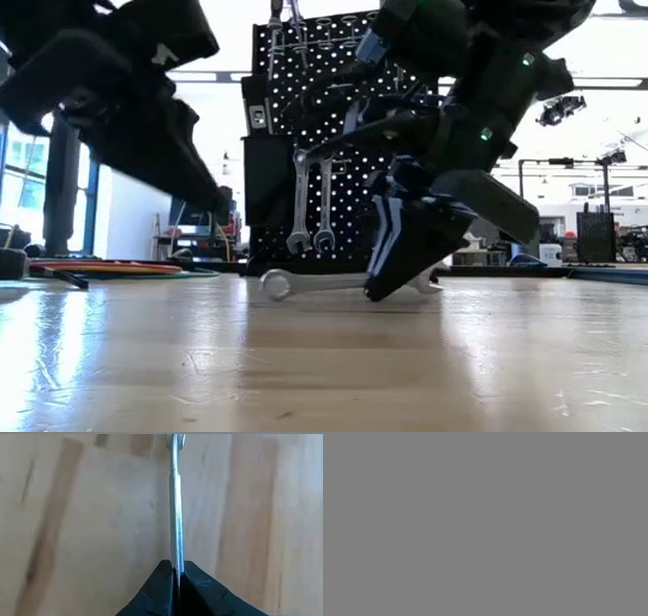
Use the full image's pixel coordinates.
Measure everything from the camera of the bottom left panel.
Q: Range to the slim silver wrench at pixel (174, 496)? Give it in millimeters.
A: About 119 millimeters from the camera.
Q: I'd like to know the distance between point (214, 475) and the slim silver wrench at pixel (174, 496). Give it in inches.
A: Just about 1.0 inches.
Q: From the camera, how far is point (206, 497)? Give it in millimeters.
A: 123 millimeters or so.
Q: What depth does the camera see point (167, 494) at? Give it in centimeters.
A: Maybe 11.8 centimeters.
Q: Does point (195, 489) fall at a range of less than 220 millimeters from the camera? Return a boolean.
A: true
